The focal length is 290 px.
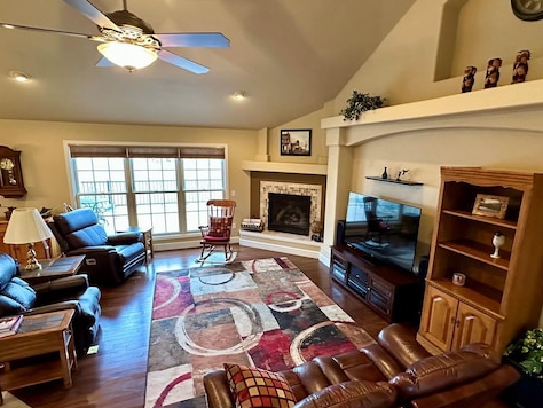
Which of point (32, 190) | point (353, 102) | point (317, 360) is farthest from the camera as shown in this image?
point (32, 190)

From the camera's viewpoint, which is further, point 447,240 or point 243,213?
point 243,213

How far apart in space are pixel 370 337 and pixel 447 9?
3.58 meters

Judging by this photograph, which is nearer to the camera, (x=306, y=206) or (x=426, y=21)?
(x=426, y=21)

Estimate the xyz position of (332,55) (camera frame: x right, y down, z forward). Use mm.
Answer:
(835, -1985, 3940)

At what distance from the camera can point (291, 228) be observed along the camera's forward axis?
612 cm

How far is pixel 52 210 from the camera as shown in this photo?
508cm

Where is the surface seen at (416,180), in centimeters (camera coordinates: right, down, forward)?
(186, -29, 366)

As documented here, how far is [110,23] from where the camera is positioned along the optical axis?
1775 millimetres

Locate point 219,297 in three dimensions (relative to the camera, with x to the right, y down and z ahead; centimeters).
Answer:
(-70, 127, 392)

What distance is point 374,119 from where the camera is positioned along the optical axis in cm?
380

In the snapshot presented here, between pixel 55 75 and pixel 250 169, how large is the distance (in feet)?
11.0

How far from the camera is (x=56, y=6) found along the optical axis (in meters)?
2.80

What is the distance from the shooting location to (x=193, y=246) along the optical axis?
6069mm

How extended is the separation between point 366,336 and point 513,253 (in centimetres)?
166

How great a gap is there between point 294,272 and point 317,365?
8.86 ft

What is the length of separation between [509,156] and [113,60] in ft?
10.9

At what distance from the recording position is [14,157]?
4.81 metres

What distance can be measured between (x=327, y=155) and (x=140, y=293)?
3952 mm

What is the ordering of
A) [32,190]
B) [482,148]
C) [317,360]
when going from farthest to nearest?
[32,190]
[482,148]
[317,360]

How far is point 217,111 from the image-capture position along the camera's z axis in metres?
5.19

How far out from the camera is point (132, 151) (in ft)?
17.8

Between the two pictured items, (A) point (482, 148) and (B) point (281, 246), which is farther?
(B) point (281, 246)
